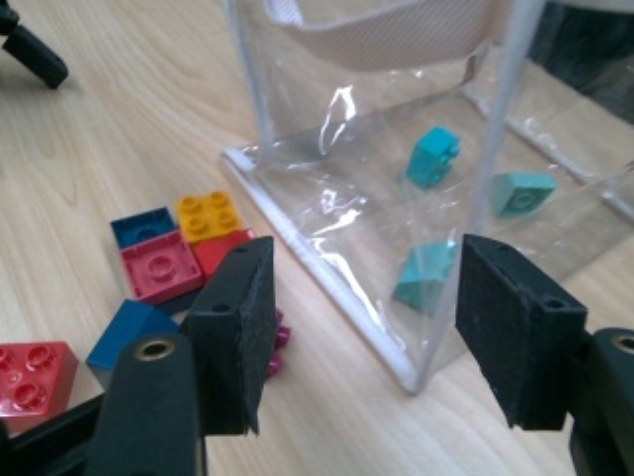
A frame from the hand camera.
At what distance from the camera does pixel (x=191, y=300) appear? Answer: around 0.22 m
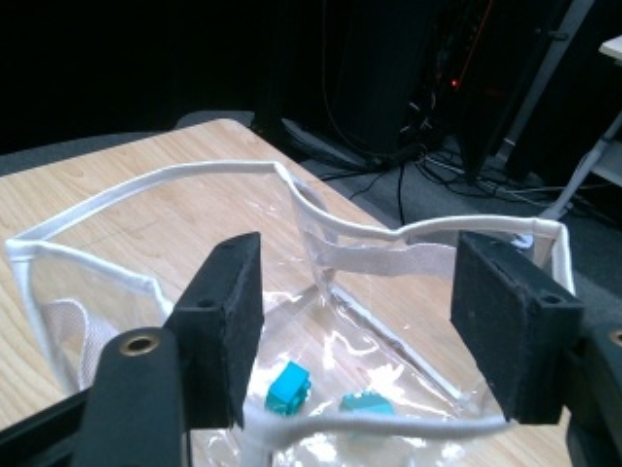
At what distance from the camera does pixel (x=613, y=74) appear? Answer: around 1.65 m
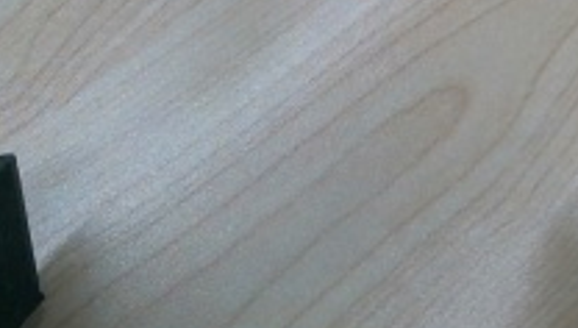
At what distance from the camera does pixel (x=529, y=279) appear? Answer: around 0.09 m
